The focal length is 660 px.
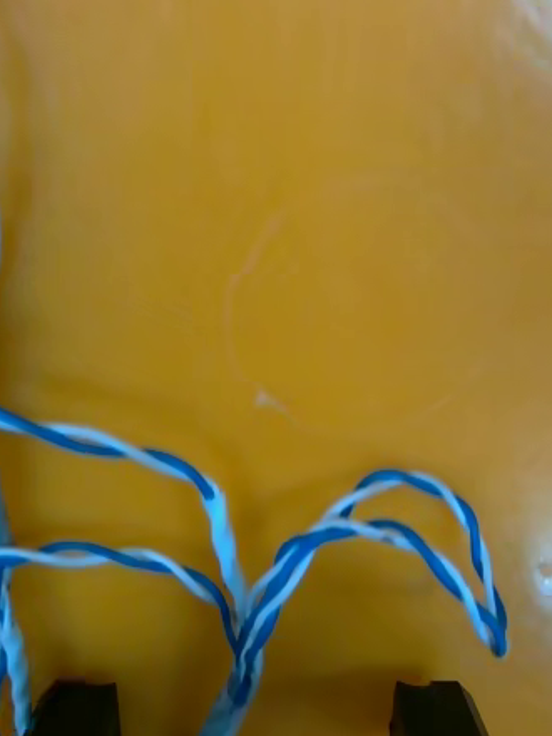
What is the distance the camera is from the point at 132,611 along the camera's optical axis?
9.3 cm

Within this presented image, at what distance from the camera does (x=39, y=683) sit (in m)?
0.097

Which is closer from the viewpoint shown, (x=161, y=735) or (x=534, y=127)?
(x=534, y=127)

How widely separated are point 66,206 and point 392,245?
3.8 centimetres

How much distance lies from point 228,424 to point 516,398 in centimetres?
3.7

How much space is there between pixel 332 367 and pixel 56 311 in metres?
0.034

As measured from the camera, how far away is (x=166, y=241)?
76mm

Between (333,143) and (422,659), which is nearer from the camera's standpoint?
(333,143)

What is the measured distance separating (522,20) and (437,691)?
3.52 inches

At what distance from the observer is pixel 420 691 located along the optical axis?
9.8cm

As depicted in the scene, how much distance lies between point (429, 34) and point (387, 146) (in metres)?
0.012

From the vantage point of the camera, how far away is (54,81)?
69mm

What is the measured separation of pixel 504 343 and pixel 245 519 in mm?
41

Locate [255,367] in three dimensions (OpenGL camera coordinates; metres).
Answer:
(-0.003, 0.000, -0.082)

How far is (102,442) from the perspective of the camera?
0.272 feet

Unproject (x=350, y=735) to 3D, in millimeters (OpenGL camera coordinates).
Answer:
(12, -59, -105)

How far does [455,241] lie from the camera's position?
78 mm

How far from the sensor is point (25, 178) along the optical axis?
0.072m

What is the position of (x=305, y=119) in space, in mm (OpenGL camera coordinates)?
(3, 27, -73)

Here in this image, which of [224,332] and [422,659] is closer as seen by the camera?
[224,332]

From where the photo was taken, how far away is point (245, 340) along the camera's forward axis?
0.081 metres
